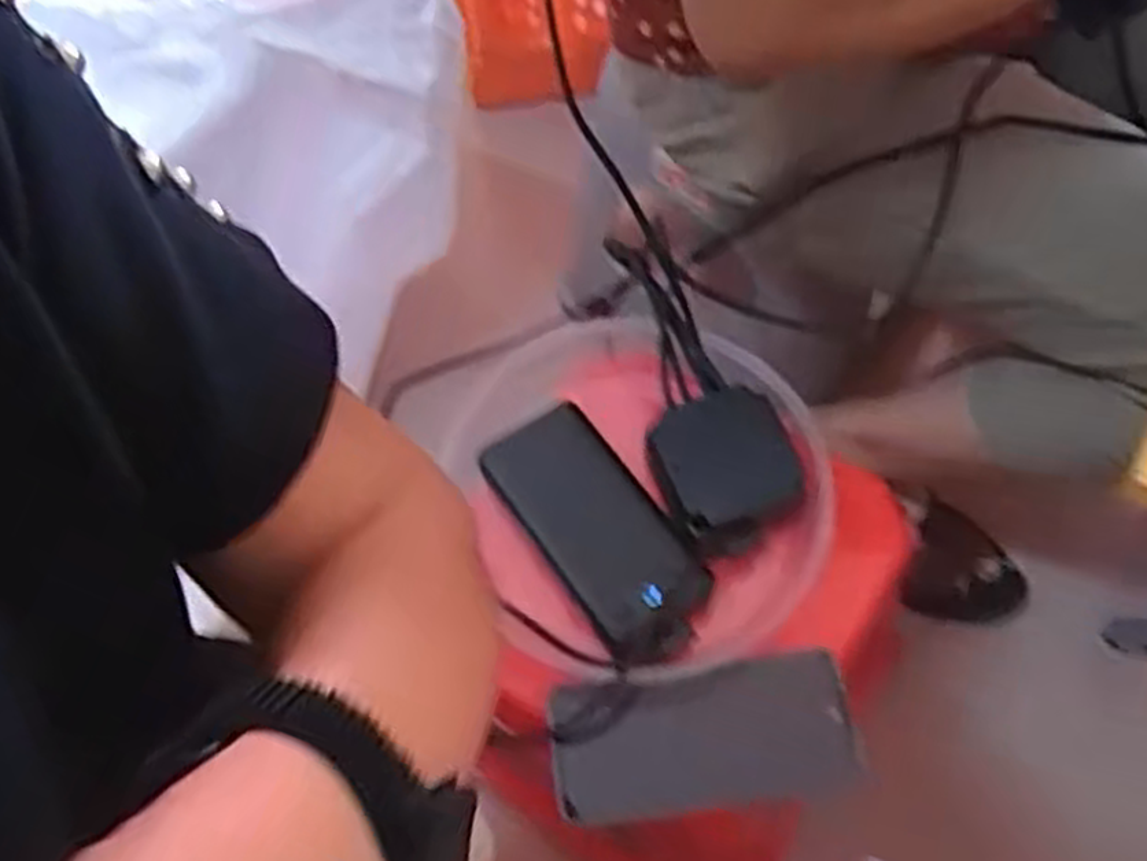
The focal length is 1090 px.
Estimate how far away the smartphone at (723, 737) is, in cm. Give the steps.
Edge pixels: (550, 765), (851, 719)
Physical size across the line of sight ≈ 17.0 cm
Apparent size = √((851 − 550)² + (765 − 719)²) = 304 px
Distance from the camera = focal length × physical size ÷ apparent size = 1090 × 17.0 ÷ 304 = 61.0 cm
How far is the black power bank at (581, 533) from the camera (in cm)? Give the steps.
Edge pixels: (524, 424), (683, 644)
Physical size across the line of sight ≈ 16.3 cm
Apparent size = √((683 − 524)² + (644 − 424)²) = 271 px
Distance from the camera = focal length × physical size ÷ apparent size = 1090 × 16.3 ÷ 271 = 65.6 cm
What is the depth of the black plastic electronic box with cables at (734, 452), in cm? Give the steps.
Edge pixels: (707, 393), (759, 527)
Physical size across the line of sight ≈ 8.4 cm
Apparent size = √((759 − 707)² + (527 − 393)²) = 144 px
Distance from the camera = focal length × physical size ÷ apparent size = 1090 × 8.4 ÷ 144 = 63.6 cm
